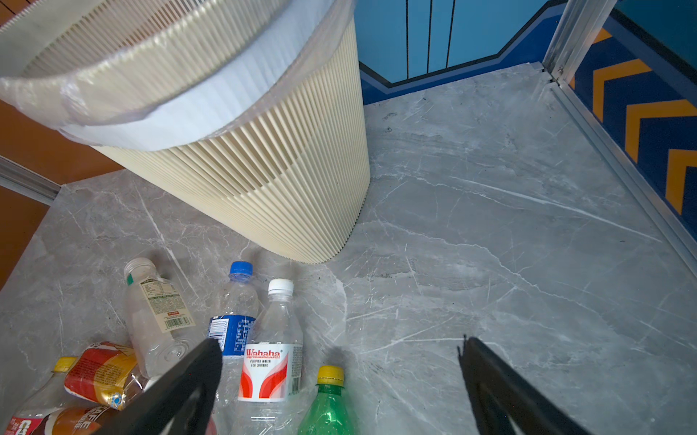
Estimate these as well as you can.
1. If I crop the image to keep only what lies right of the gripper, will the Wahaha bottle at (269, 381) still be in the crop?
no
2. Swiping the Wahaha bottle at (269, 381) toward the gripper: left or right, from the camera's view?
right
